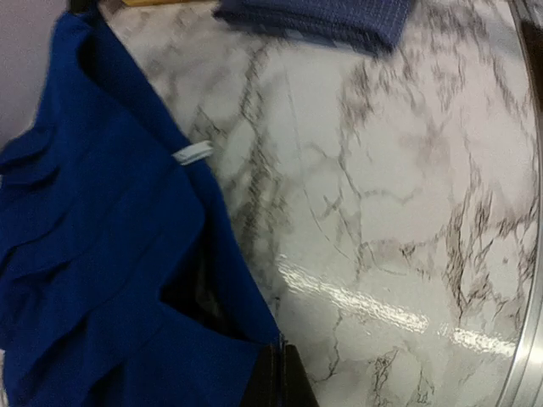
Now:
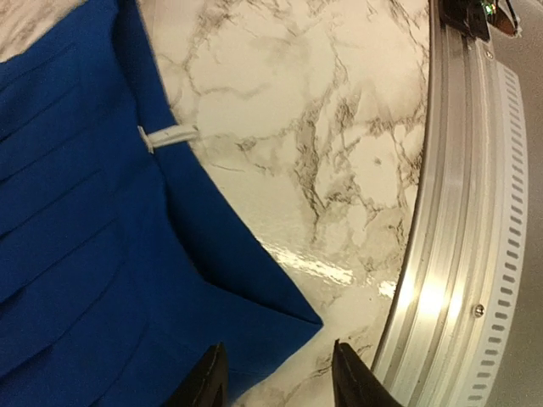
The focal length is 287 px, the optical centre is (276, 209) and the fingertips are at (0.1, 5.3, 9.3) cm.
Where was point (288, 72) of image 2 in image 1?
[434, 175]
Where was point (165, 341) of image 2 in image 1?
out of view
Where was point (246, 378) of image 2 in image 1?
out of view
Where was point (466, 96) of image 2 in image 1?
out of view
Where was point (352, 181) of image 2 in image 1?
[487, 279]
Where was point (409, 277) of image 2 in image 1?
[520, 350]
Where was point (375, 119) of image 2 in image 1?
[503, 220]
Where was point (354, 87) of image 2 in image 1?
[486, 189]
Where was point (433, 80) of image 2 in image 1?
[542, 173]
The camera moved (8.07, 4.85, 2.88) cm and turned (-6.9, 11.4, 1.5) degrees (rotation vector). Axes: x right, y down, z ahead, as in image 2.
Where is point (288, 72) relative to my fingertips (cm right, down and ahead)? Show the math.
Same point in image 1: (434, 175)
Lens distortion: too large to triangulate
Depth by eye ≈ 20.9 cm
Right of the camera ≈ 0.9 cm
Down from the camera ≈ -10.8 cm
Offset = (right, down, depth) - fingertips = (0.9, -10.8, 20.9) - (0.1, 5.3, 9.3) = (0.8, -16.1, 11.6) cm
Between the fingers? no
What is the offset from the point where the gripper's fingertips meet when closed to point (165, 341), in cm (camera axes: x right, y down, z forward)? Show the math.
Same point in image 1: out of view, so can't triangulate
Depth by eye ≈ 16.1 cm
Right of the camera ≈ -7.2 cm
Down from the camera ≈ 8.5 cm
Offset = (right, down, depth) - fingertips = (-7.2, 8.5, 16.1) - (0.1, 5.3, 9.3) = (-7.3, 3.2, 6.8) cm
Between the fingers? no
